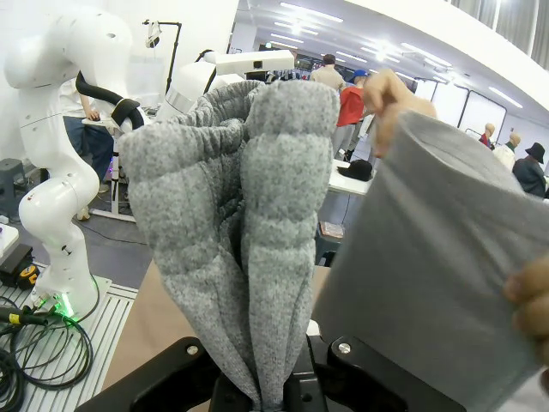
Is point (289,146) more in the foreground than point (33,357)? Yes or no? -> Yes
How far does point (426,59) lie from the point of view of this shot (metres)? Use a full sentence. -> The camera sees point (426,59) at a depth of 5.0 m.
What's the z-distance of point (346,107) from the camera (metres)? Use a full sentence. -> In camera coordinates, point (346,107) has a depth of 3.7 m.
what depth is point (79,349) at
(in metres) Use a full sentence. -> The range from the camera to point (79,349) is 0.6 m.
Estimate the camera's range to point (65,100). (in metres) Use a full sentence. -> The distance from the camera to point (65,100) is 2.2 m.
